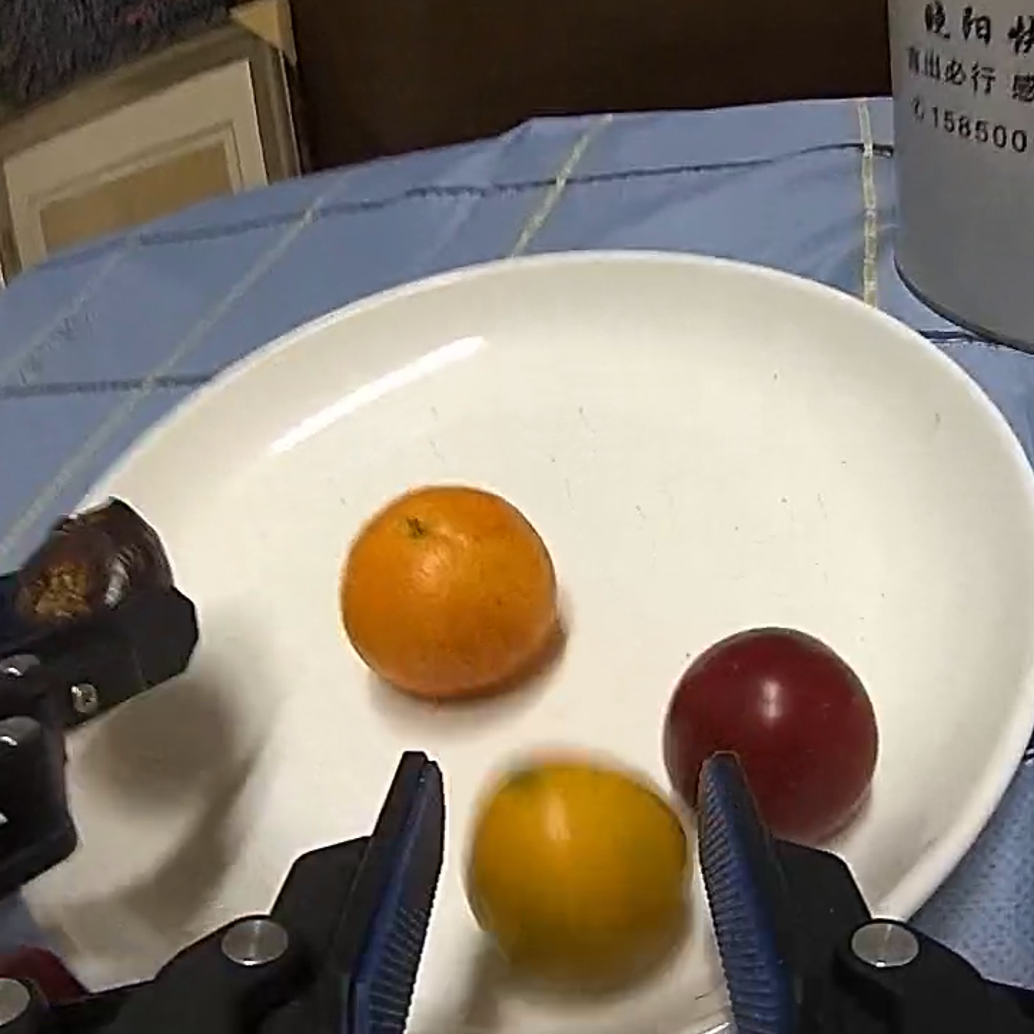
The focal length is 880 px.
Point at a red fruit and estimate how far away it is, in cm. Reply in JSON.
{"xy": [771, 734], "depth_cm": 13.9}
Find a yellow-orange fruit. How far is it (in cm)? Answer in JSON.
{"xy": [578, 858], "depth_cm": 12.3}
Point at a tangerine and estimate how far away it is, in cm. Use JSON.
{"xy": [449, 591], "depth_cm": 17.7}
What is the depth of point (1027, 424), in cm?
23.9
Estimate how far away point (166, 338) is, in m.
0.408
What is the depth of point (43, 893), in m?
0.145
